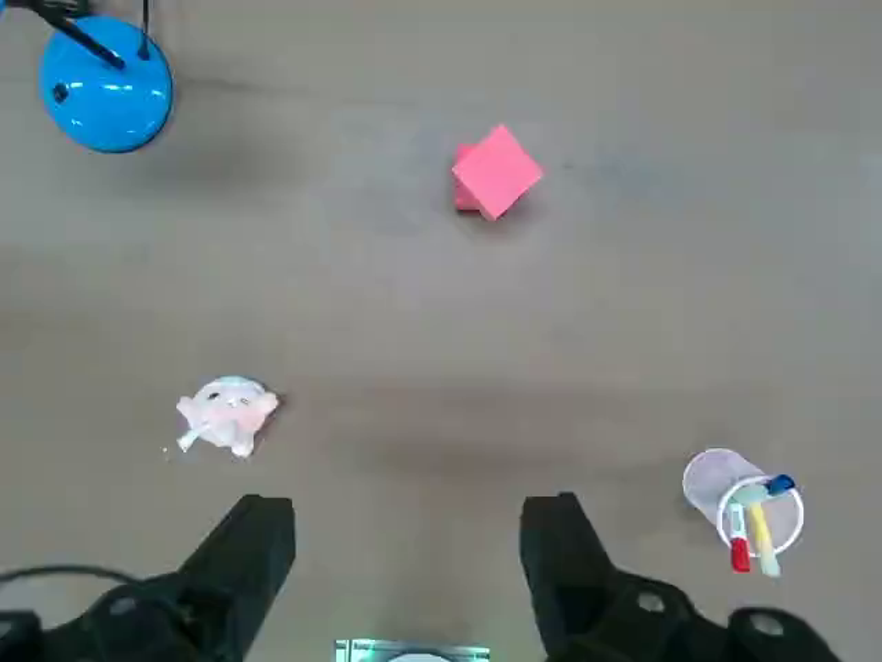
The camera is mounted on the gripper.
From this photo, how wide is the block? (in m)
about 0.061 m
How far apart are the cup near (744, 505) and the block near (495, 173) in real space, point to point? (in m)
about 0.415 m
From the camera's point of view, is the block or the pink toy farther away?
the pink toy
